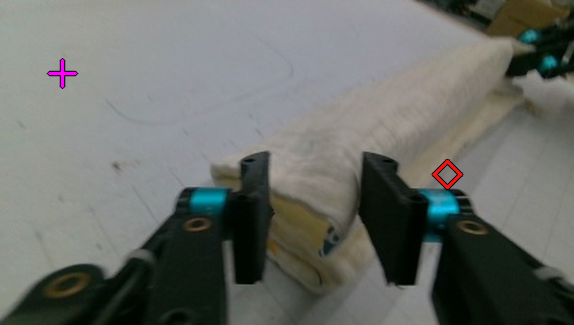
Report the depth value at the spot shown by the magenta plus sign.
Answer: 187 mm
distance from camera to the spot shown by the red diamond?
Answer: 201 mm
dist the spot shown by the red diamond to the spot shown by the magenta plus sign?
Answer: 262 mm
